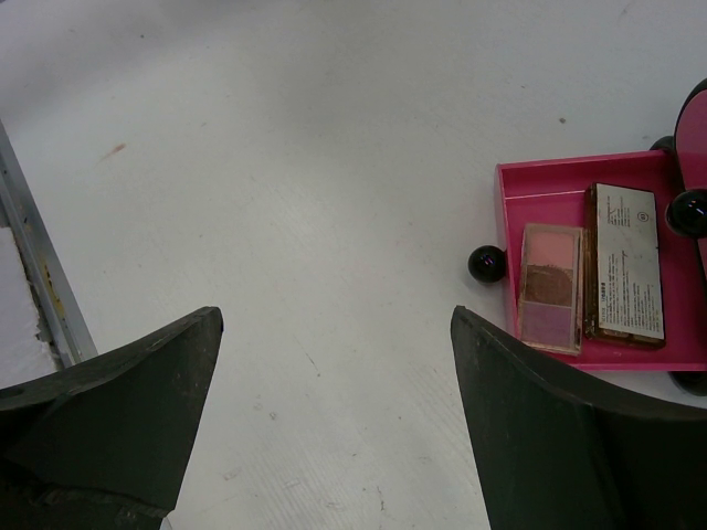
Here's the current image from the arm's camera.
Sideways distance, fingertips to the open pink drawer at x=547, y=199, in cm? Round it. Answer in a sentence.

Measured left/right from the fingertips, the open pink drawer at x=547, y=199 sits 17 cm to the right.

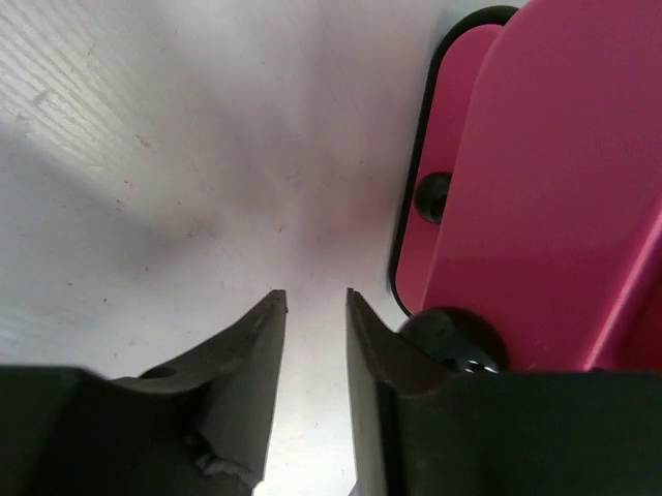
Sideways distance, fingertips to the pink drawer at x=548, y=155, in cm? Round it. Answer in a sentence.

Measured left/right from the fingertips, the pink drawer at x=548, y=155 sits 5 cm to the right.

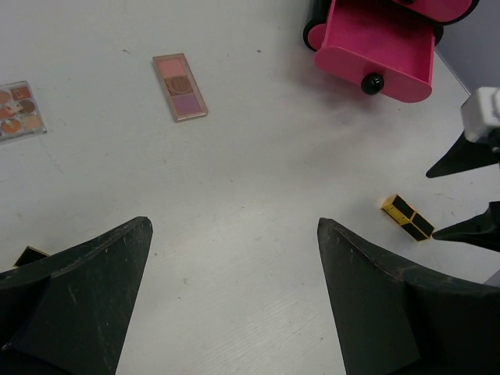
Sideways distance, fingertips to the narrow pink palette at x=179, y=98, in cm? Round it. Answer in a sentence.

Measured left/right from the fingertips, the narrow pink palette at x=179, y=98 sits 9 cm to the left.

